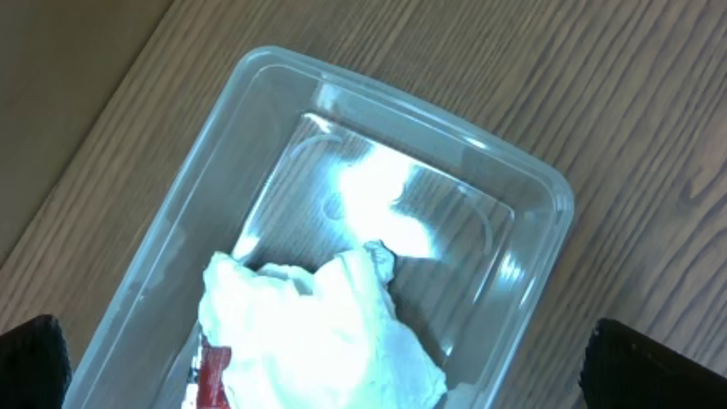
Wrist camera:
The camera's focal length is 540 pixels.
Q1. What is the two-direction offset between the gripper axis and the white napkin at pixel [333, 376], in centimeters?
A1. 0.5 cm right and 17.9 cm down.

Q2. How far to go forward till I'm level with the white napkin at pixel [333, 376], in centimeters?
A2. 15.8 cm.

